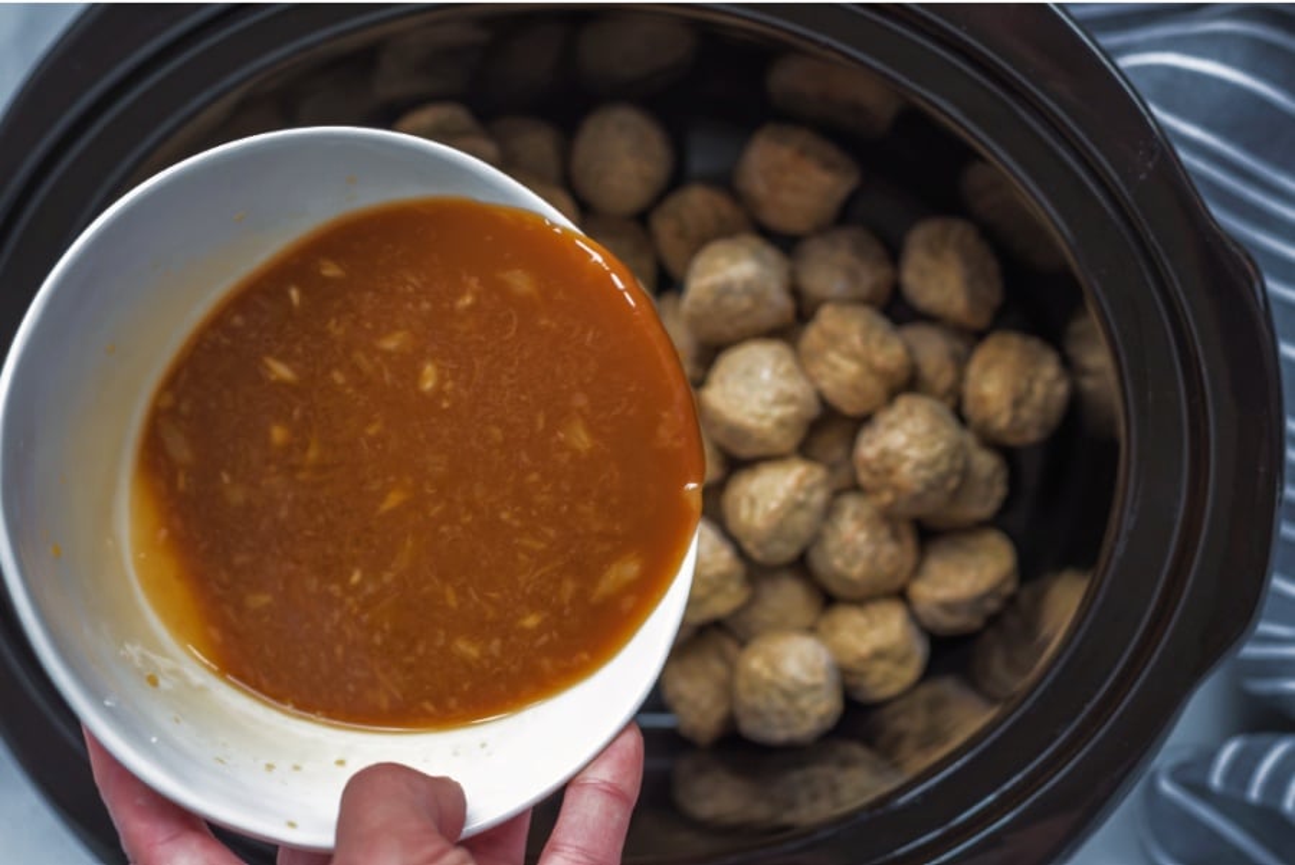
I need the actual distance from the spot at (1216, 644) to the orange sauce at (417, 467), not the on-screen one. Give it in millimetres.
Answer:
180 mm.
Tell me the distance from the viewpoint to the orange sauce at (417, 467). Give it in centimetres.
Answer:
36.1 cm.
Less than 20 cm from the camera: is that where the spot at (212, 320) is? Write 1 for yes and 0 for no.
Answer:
0
